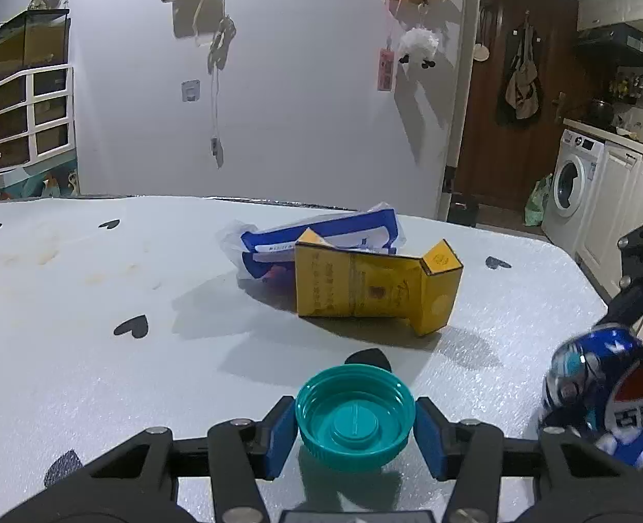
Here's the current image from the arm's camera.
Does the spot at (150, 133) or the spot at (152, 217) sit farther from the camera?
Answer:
The spot at (150, 133).
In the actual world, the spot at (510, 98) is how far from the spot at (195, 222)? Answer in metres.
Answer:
2.835 metres.
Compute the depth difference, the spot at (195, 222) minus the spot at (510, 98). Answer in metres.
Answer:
-2.062 metres.
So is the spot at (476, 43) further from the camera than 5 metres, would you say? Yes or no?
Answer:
No.
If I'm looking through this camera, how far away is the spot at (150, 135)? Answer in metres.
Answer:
0.995 metres.
